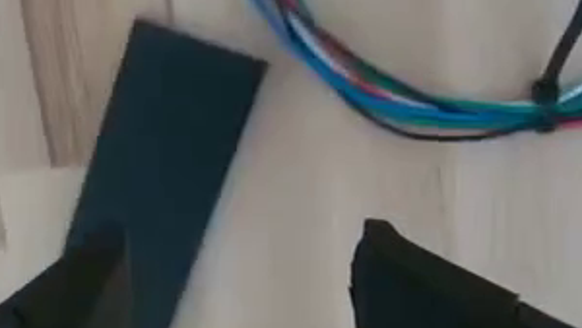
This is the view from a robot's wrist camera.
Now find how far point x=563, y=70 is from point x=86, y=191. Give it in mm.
About 176 millimeters

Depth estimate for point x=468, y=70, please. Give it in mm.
About 228 millimeters

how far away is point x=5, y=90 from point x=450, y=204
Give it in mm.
About 173 millimeters

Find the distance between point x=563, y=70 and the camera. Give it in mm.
About 229 millimeters

